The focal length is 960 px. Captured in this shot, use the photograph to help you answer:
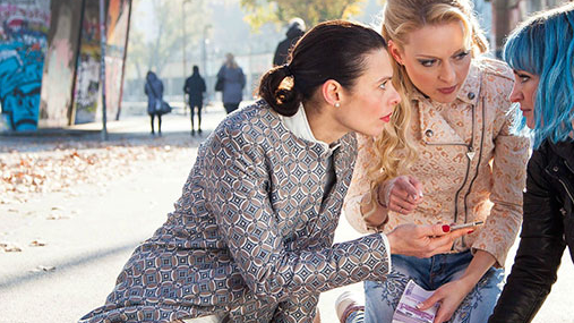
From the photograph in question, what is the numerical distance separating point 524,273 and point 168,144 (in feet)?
62.2

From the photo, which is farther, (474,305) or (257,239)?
(474,305)

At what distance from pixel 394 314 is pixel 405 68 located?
3.37ft

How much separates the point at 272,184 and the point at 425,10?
40.4 inches

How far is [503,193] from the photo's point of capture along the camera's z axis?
4.00 metres

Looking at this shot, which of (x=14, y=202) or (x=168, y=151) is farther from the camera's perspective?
(x=168, y=151)

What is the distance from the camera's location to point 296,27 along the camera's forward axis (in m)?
12.7

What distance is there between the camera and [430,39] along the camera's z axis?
3820mm

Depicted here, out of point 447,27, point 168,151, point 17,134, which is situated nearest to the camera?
point 447,27

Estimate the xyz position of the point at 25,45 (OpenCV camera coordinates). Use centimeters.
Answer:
(-732, -323, 2766)

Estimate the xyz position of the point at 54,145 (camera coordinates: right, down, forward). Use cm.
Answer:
(-517, -35, 2187)

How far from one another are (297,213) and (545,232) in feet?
3.02

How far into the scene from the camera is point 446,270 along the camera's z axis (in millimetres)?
4072

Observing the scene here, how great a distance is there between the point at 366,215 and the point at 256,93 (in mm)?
919

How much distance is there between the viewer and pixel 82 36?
31.1 meters

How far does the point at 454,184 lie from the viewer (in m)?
4.03

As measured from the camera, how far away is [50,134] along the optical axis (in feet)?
89.9

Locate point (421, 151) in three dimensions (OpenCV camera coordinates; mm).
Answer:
(569, -43, 4014)

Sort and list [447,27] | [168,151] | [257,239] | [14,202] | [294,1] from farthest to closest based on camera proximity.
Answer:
[294,1]
[168,151]
[14,202]
[447,27]
[257,239]

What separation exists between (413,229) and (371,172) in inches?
34.6

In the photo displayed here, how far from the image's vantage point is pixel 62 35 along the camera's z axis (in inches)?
1148

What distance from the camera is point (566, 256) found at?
23.9ft

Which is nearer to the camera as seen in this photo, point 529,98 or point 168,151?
point 529,98
